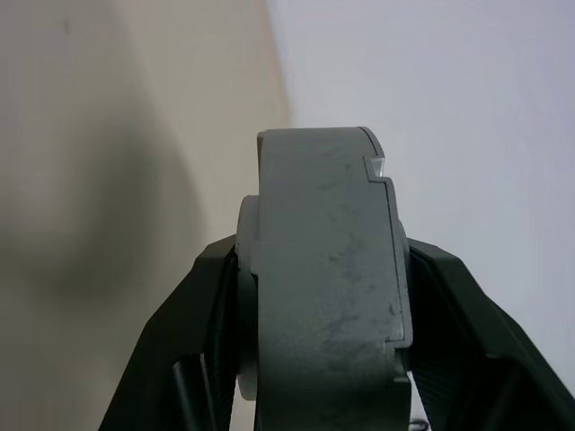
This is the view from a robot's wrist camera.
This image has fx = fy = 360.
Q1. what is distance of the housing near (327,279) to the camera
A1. I'd estimate 2.7 in.

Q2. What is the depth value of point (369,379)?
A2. The depth is 2.5 in.

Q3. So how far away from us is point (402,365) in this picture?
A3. 2.5 in.

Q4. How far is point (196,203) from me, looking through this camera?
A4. Around 7.0 in.

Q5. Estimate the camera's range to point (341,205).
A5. About 3.0 in from the camera.

